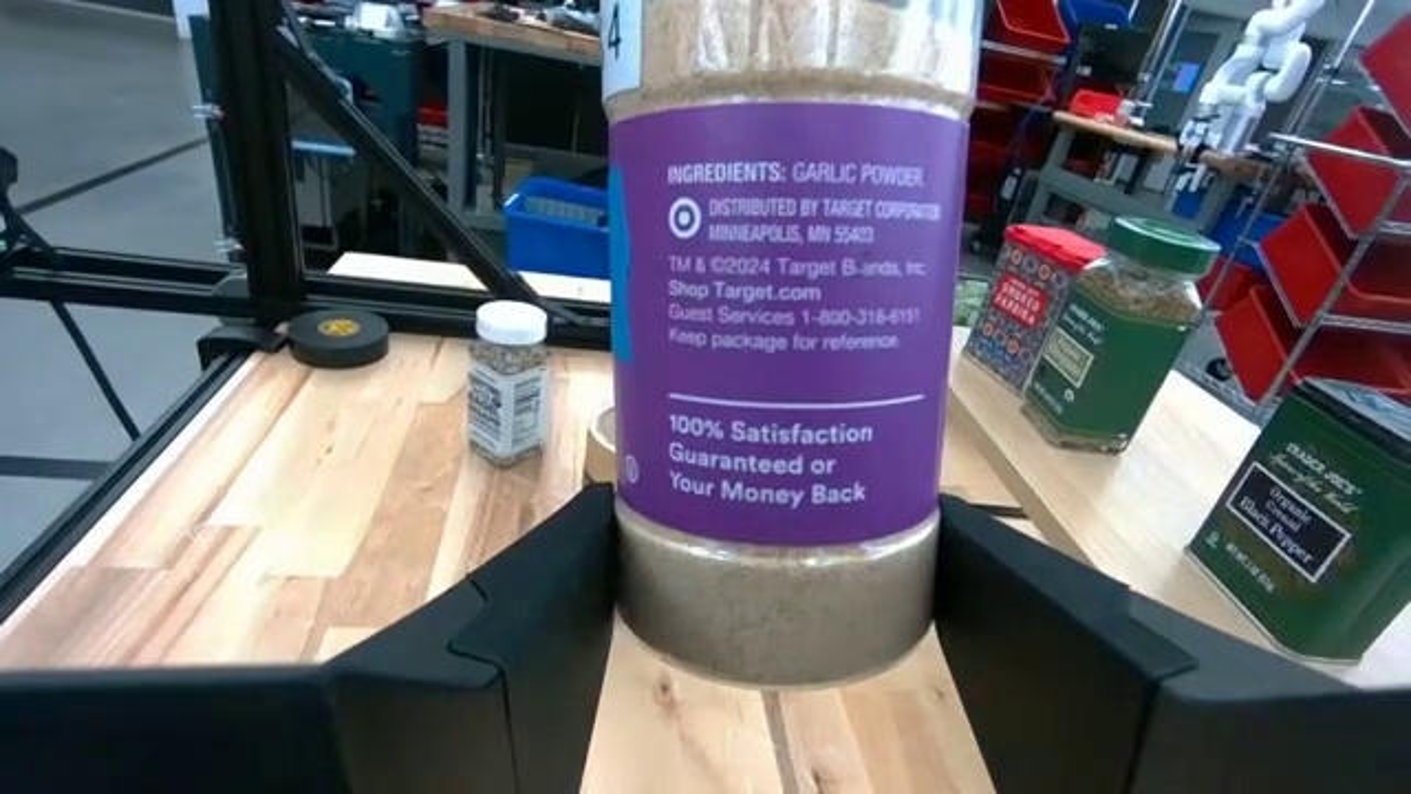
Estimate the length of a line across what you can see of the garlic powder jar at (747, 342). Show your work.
True size ≈ 4.4 cm
Edge pixels: (611, 342), (951, 342)
Apparent size = 951 - 611 = 340 px
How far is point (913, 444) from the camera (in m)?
0.09
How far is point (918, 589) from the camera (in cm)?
9.4
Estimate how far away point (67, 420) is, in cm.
178.2
